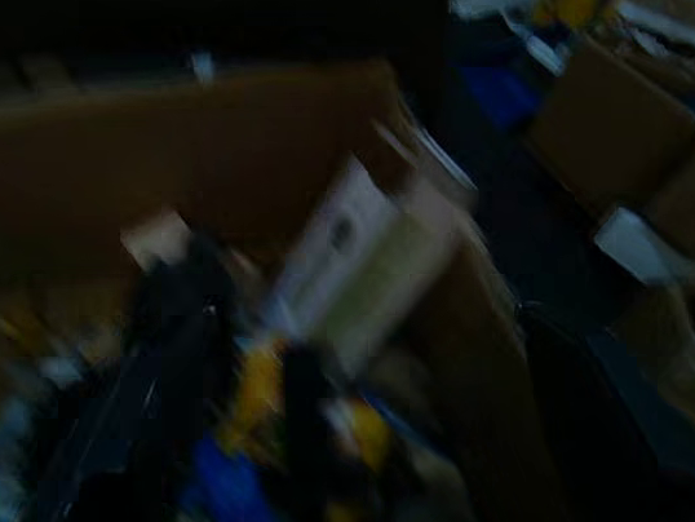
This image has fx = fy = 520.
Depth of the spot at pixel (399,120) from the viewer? I'd estimate 342 mm.
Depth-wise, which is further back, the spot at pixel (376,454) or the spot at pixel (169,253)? The spot at pixel (169,253), I'd say.
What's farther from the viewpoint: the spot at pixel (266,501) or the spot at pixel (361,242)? I'd go with the spot at pixel (361,242).
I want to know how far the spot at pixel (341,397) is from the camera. I'd say 323 mm.
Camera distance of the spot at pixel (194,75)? The camera is 354 mm from the spot at pixel (194,75).
